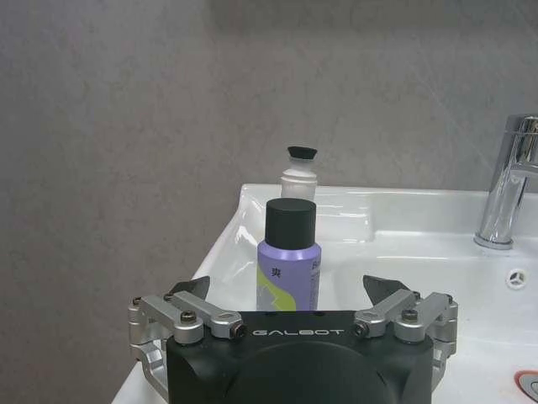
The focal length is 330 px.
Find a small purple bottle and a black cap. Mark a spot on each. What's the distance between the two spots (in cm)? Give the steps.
Small purple bottle: at (288, 252), depth ~ 21.4 cm
Black cap: at (290, 216), depth ~ 21.3 cm
Difference across the image ~ 2.3 cm
Depth difference = 21.4 - 21.3 = 0.1 cm
Distance = sqrt(difference across the image**2 + depth difference**2) = sqrt(2.3**2 + 0.1**2) = 2.3 cm
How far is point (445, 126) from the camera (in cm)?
53.0
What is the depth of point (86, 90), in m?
0.557
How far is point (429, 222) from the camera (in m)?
0.538
